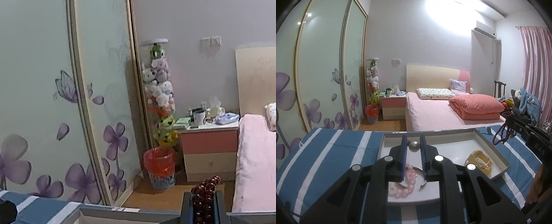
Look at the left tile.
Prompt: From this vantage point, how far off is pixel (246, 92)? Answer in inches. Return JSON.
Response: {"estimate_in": 77.0}

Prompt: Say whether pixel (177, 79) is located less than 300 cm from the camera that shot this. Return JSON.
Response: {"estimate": true}

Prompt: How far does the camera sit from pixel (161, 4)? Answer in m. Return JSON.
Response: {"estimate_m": 2.196}

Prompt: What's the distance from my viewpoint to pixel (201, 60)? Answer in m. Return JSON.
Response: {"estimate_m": 2.136}

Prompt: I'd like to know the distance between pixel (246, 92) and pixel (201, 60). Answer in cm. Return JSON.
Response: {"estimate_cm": 47.6}

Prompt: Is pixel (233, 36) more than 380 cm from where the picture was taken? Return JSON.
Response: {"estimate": false}

